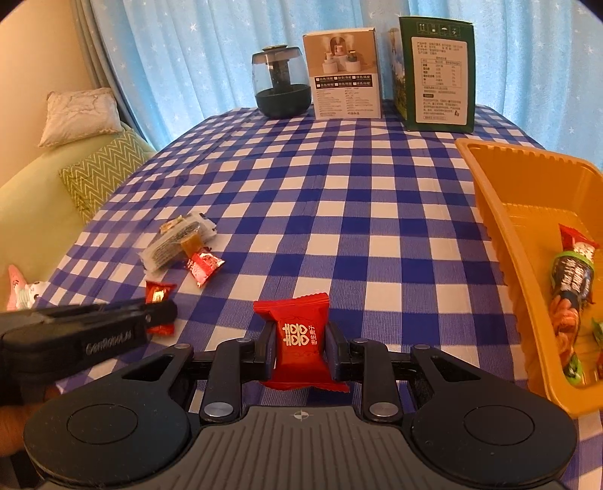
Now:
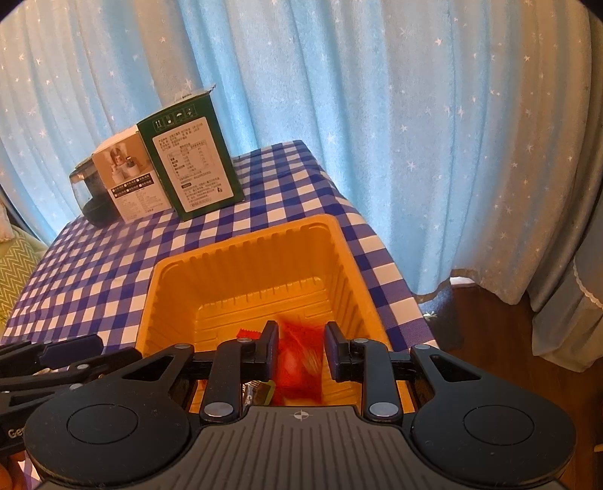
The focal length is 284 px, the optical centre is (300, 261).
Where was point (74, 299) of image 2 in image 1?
[256, 167]
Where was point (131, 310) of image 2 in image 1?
[374, 188]
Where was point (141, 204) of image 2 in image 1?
[347, 103]
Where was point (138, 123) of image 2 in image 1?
[401, 19]
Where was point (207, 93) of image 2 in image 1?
[472, 24]
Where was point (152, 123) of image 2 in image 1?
[416, 24]
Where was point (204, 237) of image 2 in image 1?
[449, 147]
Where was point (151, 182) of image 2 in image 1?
[369, 84]
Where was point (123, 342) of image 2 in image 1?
[374, 216]
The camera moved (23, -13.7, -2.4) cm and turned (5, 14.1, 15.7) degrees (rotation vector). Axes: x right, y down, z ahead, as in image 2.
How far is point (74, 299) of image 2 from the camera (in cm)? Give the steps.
Match in image 1: (256, 167)
Lens distortion: too large to triangulate
Depth by eye ≈ 39.4 cm
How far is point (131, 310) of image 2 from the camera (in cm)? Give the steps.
Match in image 1: (374, 188)
Lens distortion: too large to triangulate
Depth by eye ≈ 35.2 cm
